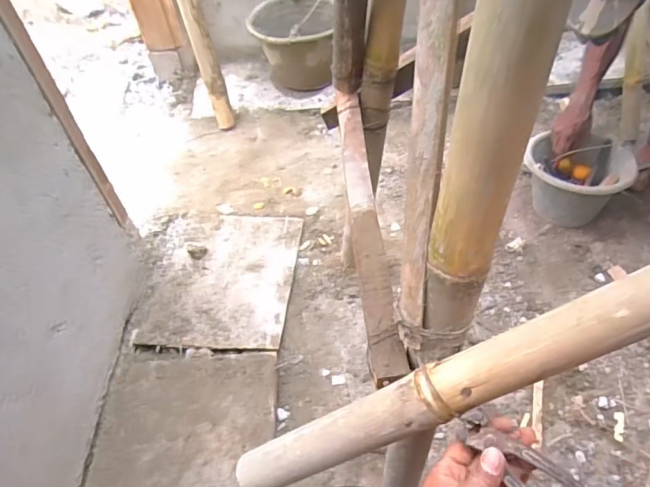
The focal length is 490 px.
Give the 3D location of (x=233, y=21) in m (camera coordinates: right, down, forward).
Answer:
(-0.307, -0.762, 1.710)

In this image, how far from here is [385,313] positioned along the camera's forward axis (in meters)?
0.548

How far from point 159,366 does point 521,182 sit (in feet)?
3.326

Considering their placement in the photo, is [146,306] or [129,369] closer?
[129,369]

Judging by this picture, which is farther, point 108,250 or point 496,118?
point 108,250

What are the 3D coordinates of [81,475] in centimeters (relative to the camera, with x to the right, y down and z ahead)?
(-39.4, 37.9, 83.7)

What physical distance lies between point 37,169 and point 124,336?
379mm

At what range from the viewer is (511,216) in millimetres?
1229

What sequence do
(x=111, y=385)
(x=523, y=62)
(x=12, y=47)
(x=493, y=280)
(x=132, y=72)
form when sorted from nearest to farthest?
1. (x=523, y=62)
2. (x=12, y=47)
3. (x=111, y=385)
4. (x=493, y=280)
5. (x=132, y=72)

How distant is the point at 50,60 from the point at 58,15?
501 millimetres

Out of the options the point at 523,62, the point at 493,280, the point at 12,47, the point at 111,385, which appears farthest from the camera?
the point at 493,280

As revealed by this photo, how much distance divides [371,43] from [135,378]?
0.756 m

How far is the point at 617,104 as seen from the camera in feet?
4.740

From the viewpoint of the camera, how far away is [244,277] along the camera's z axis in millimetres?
1160

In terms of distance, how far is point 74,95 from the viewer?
1.793m

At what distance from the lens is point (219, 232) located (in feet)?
4.141

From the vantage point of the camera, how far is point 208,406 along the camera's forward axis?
0.916 metres

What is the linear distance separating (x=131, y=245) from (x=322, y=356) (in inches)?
19.47

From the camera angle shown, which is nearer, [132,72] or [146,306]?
[146,306]

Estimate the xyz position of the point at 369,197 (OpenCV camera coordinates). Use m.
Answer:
(0.063, -0.065, 0.679)

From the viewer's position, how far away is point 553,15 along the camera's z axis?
0.902ft

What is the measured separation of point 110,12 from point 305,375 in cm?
212.7

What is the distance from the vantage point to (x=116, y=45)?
2.044m
